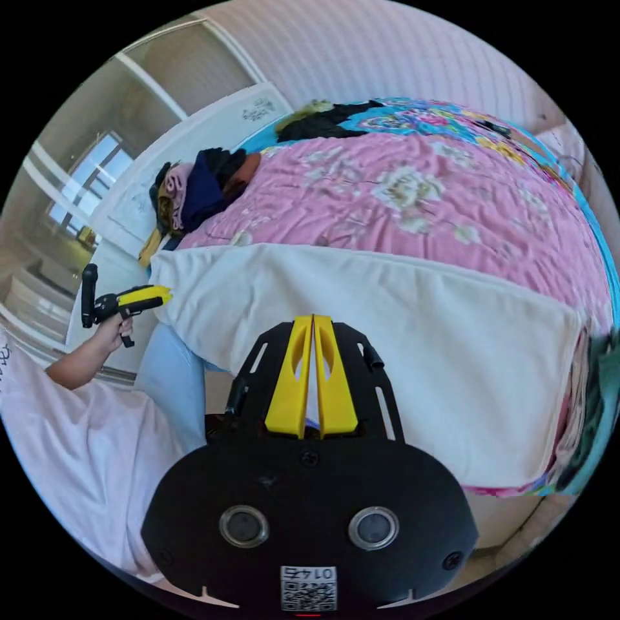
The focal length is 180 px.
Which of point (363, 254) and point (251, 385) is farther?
point (363, 254)

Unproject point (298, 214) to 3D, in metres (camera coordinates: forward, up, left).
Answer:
(0.407, 0.257, 0.028)

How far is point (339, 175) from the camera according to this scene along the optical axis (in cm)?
42.0

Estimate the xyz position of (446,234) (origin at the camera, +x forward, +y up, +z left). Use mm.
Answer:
(244, 145, -241)

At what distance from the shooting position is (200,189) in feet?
1.649

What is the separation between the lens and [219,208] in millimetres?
579

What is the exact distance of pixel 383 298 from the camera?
24.0 centimetres

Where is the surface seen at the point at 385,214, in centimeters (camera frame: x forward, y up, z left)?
(31.5, 21.1, -15.4)

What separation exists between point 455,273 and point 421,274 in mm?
51

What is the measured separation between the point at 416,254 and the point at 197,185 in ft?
2.492

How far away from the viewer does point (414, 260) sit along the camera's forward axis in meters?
0.222

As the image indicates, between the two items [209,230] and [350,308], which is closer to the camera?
[350,308]

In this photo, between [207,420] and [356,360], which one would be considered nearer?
[356,360]

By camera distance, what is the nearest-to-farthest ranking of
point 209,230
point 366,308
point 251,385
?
point 251,385, point 366,308, point 209,230

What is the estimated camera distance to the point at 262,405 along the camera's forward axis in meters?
0.064

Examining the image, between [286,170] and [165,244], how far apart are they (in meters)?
0.662

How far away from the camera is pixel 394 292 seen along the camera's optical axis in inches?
9.20

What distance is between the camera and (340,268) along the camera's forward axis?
270 millimetres

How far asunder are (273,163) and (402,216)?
616 mm

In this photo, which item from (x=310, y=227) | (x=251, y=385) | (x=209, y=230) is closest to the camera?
(x=251, y=385)

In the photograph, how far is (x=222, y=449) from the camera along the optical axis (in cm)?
4.4

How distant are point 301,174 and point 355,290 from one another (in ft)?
1.601
